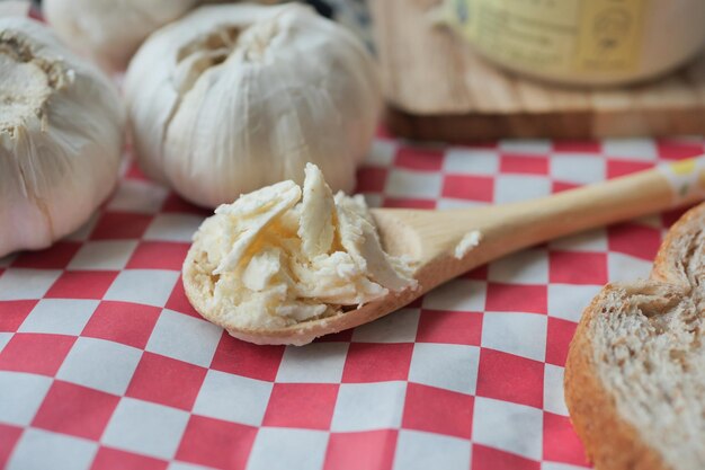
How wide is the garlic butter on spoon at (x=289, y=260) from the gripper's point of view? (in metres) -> I'd estimate 0.050 meters.
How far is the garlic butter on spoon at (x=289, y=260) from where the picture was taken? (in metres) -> The camera is 0.280 meters from the garlic butter on spoon at (x=289, y=260).
